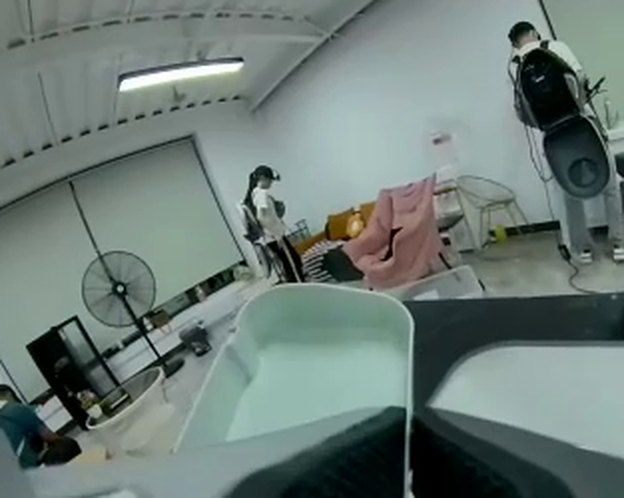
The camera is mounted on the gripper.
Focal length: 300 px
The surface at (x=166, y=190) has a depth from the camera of four hundred thirty-three centimetres.
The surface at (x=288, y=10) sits two hundred eighty-two centimetres from the camera.
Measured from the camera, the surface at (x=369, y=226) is two hundred forty-nine centimetres away.
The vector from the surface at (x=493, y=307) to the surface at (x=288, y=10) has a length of three hundred sixty centimetres.
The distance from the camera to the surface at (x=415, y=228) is one hundred ninety-four centimetres.
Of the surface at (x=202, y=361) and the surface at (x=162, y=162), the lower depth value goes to the surface at (x=202, y=361).
